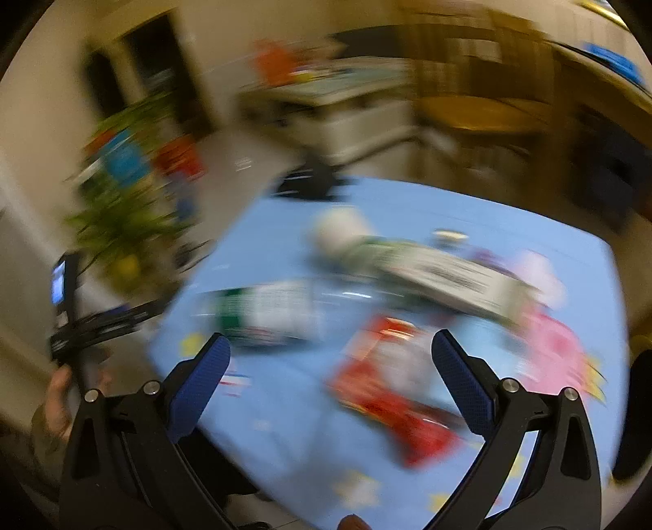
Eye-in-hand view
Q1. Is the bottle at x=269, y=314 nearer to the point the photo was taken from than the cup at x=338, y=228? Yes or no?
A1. Yes.

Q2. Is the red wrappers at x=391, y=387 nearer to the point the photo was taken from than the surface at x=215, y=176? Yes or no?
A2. Yes.

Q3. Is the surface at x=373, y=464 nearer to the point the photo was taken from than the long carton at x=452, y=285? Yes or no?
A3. Yes.

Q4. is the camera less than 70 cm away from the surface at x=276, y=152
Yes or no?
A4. No.

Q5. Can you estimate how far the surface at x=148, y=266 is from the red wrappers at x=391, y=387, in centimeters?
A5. Approx. 73.0 cm.

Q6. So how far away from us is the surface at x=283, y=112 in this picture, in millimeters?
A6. Approx. 1634 mm.

